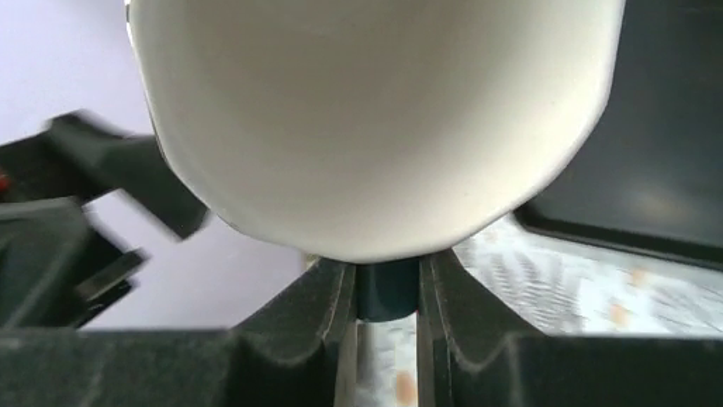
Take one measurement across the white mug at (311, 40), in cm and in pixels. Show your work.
True size ≈ 8.4 cm
Edges: (132, 40), (616, 40)
Size in the image = 616 − 132 = 484 px
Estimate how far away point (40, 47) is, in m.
0.707
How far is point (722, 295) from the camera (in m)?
0.368
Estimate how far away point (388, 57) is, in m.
0.116
